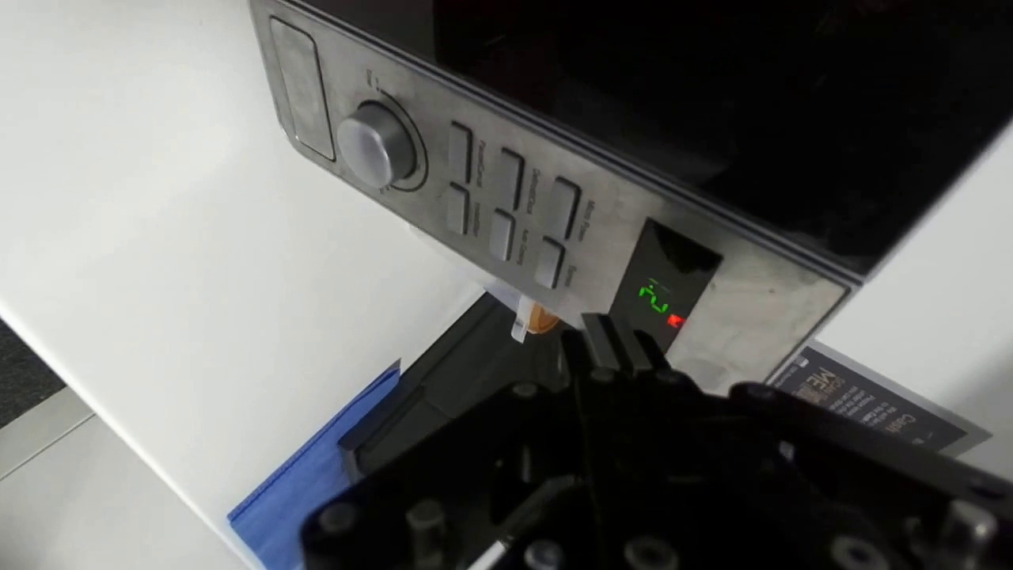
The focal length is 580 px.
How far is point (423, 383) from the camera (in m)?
0.620
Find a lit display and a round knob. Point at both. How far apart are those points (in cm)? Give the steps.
Lit display: at (665, 278), depth ~ 18.3 cm
Round knob: at (376, 146), depth ~ 22.3 cm
Offset in the image plane ~ 11.3 cm
Depth offset = 22.3 - 18.3 = 4.0 cm
Straight-line distance = sqrt(offset in the image plane**2 + depth offset**2) = sqrt(11.3**2 + 4.0**2) = 12.0 cm
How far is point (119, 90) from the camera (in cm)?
22.7
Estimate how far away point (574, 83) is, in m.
0.163
